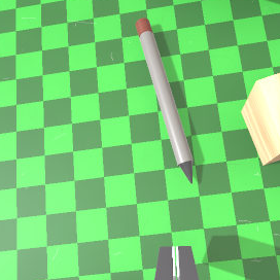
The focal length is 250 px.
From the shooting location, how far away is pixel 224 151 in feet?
0.472

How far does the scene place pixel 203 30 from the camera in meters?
0.171

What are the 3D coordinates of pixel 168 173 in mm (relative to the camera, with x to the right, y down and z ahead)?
(17, 20, 147)

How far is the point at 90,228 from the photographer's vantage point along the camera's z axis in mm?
146

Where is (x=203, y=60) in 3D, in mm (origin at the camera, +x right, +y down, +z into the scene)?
(42, -50, 165)

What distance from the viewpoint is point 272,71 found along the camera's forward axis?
0.153 m

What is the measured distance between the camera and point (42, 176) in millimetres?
162

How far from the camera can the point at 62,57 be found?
18.5 centimetres

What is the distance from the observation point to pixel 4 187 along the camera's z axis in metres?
0.165

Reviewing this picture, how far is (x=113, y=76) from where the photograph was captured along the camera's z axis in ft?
0.569

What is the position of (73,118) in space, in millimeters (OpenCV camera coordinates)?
(-41, -12, 170)

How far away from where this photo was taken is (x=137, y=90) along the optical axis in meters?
0.167

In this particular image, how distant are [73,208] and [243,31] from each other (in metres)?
0.155
